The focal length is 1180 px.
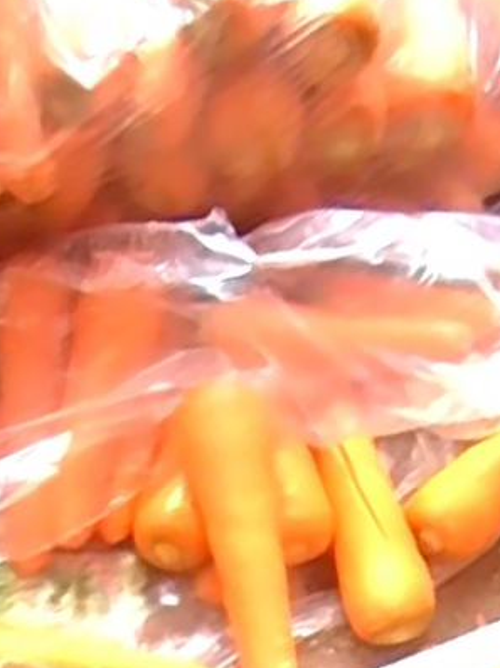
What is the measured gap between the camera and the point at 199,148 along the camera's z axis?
28.97 inches

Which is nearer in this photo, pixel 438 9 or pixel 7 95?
pixel 7 95

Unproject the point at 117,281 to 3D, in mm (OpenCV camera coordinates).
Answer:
(-80, -31, 702)

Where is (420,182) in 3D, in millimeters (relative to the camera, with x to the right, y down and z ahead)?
(116, -103, 826)

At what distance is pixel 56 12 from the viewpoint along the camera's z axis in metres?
0.68

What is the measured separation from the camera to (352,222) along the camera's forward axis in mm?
711

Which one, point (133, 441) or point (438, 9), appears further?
point (438, 9)

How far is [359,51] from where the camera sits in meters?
0.71

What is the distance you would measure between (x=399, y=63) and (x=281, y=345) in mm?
187

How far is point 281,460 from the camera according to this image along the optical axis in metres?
0.73

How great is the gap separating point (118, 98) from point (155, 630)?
12.60 inches

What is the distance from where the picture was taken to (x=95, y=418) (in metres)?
0.69

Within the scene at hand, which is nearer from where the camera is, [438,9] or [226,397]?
[226,397]

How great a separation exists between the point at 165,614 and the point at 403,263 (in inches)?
10.10

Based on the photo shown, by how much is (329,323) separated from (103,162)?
0.17 metres

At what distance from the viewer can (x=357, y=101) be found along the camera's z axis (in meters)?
0.73

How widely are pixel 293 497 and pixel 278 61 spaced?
0.26m

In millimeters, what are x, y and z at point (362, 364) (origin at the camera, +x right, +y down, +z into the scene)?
(70, 20, 746)

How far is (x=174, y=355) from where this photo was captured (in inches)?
28.67

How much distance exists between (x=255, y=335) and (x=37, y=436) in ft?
0.50

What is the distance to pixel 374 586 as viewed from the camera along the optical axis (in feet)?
2.33
